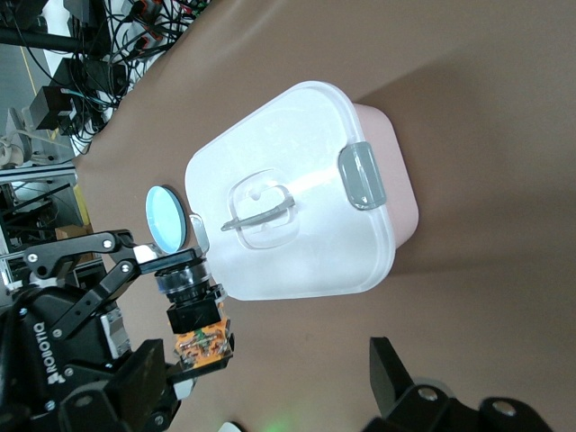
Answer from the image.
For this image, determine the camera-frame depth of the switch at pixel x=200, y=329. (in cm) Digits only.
23

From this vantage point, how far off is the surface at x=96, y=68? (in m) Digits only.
1.00

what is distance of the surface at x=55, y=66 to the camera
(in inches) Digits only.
47

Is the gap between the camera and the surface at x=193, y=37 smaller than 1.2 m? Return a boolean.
true

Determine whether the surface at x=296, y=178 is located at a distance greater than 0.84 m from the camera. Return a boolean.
false

